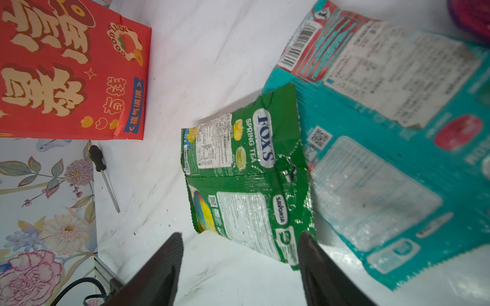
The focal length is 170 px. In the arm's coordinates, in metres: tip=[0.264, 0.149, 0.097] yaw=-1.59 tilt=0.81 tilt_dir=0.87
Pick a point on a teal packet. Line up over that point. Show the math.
Teal packet: at (384, 159)
Going straight down, the gripper lands at: (276, 214)
Offset right in the picture ≈ 0.064 m
Offset up in the picture ≈ 0.042 m
Picture right, in the arm's axes = (cos(yaw), sin(yaw)) = (cos(-1.59), sin(-1.59)) = (-0.019, -1.000)
Picture up, in the arm's axes = (-sin(yaw), cos(yaw)) = (1.000, -0.019)
Move = offset right × picture right + offset up × picture up = 0.064 × (-0.019, -1.000) + 0.042 × (1.000, -0.019) = (0.041, -0.065) m
Goal = tip + move = (0.264, 0.149) + (0.041, -0.065) = (0.305, 0.084) m
Distance to move = √(0.041² + (-0.065)²) = 0.077 m
Already lined up (within 0.02 m)? 0.077 ≥ 0.02, so no
